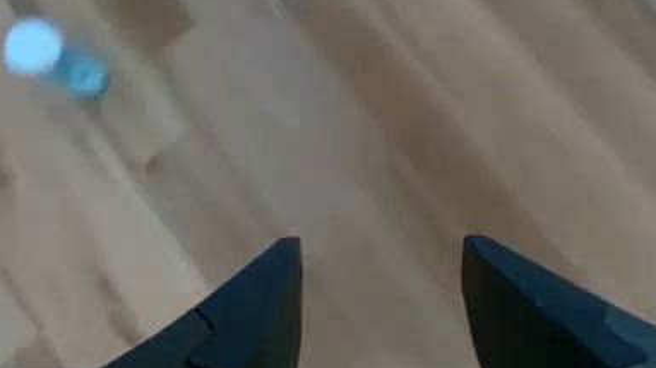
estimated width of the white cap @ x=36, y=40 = 1.2 inches
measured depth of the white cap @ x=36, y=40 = 10.8 inches
